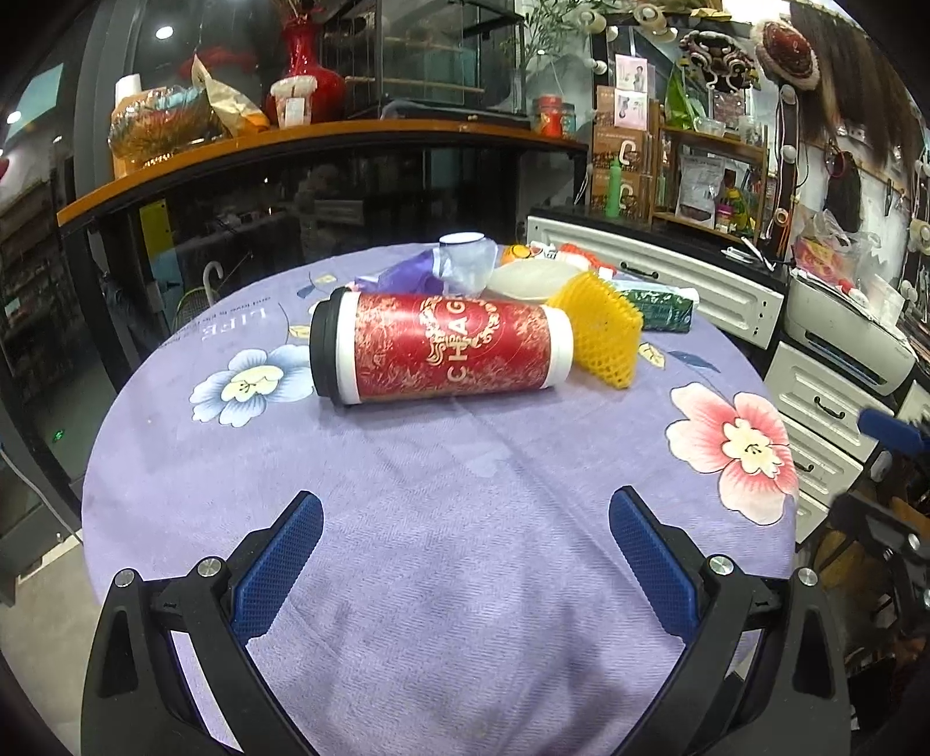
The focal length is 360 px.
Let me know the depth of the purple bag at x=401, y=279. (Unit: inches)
10.9 inches.
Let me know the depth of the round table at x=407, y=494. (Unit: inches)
7.8 inches.
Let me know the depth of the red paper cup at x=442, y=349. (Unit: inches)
9.0 inches.
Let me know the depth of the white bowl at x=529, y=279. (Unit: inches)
11.4 inches.
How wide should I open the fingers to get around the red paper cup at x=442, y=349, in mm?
69 millimeters.
